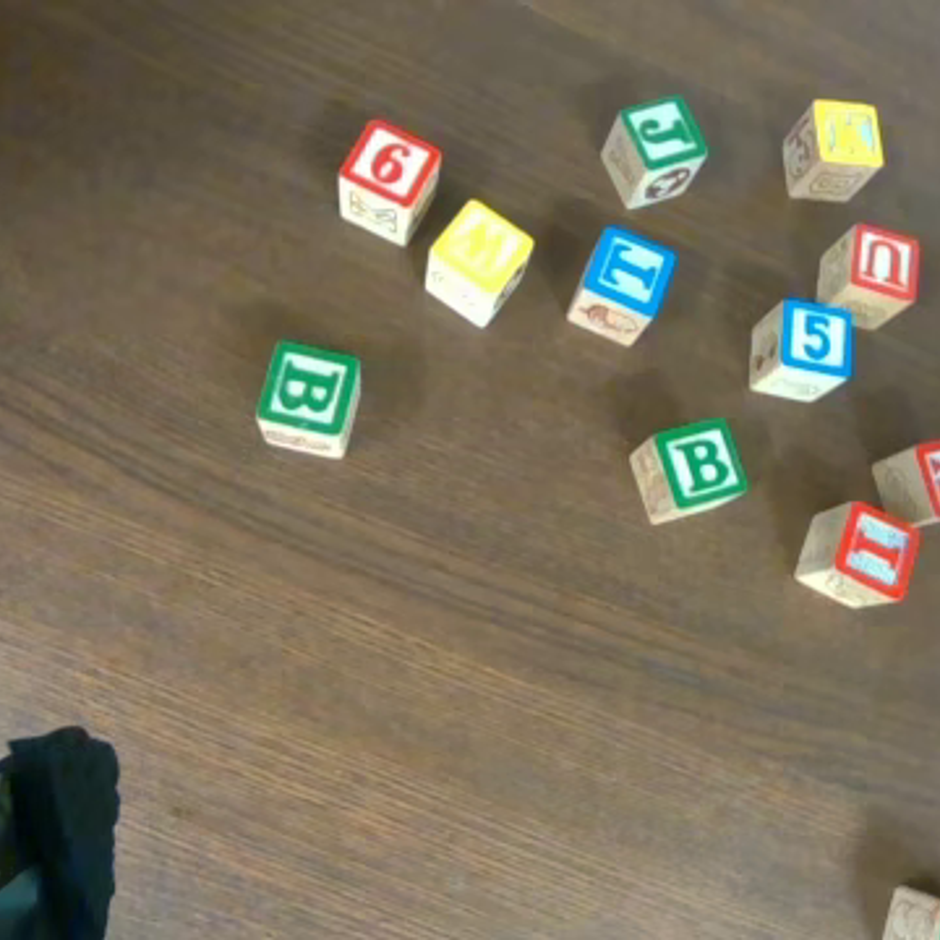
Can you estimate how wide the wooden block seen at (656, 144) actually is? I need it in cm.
4.2cm.
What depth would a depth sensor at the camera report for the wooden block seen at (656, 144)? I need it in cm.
34.9cm.
